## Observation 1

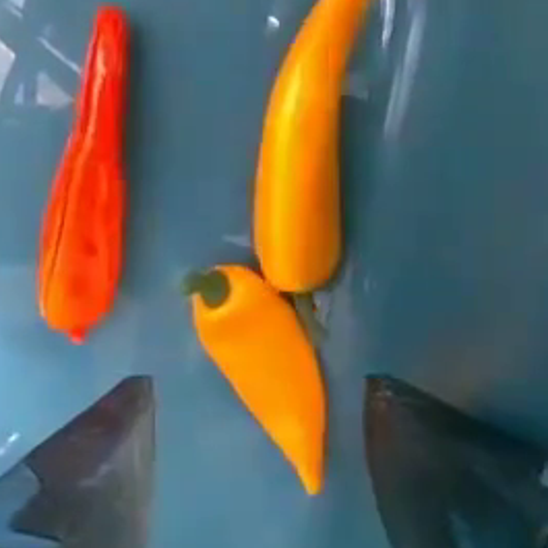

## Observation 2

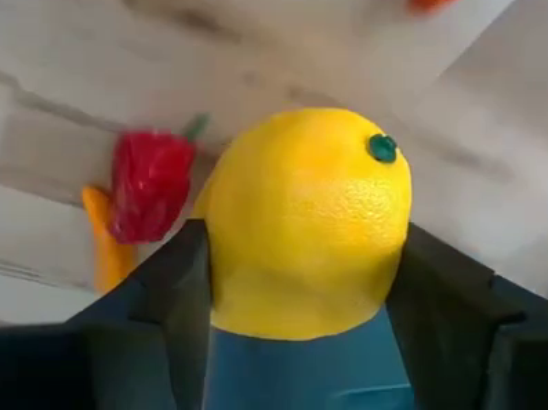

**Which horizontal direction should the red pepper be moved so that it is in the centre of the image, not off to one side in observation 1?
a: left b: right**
b: right

